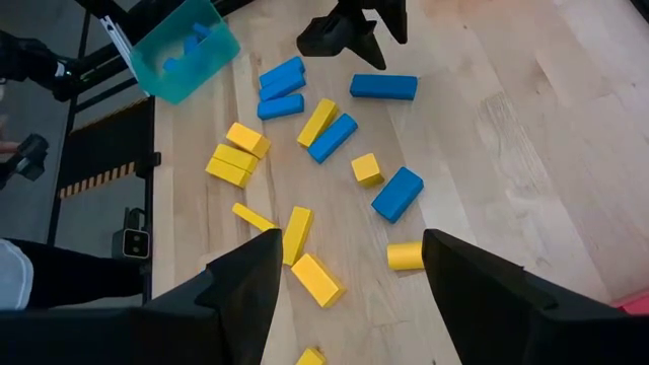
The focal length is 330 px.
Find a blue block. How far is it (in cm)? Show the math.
Position in the image: (404, 187)
Edge pixels: (381, 215), (414, 174)
Apparent span = sqrt((414 - 381)^2 + (215 - 174)^2) = 53 px
Real span ≈ 6.1 cm
Distance = focal length * real span / apparent span = 330 * 6.1 / 53 = 38.0 cm
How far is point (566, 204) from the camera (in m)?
0.340
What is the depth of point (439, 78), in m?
0.438
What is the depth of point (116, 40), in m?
0.614
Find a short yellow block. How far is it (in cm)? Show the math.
Position in the image: (241, 136)
Edge pixels: (229, 128), (267, 150)
Apparent span = sqrt((267 - 229)^2 + (150 - 128)^2) = 44 px
Real span ≈ 6.9 cm
Distance = focal length * real span / apparent span = 330 * 6.9 / 44 = 51.8 cm
